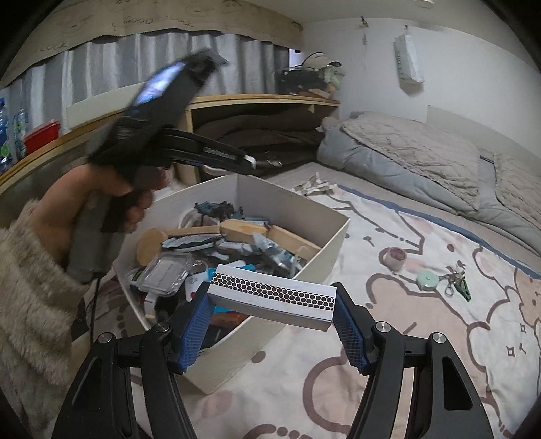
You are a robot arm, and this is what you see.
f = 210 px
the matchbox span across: 2.3 centimeters.
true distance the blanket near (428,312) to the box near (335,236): 22.3 centimeters.
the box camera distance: 26.9 centimeters.
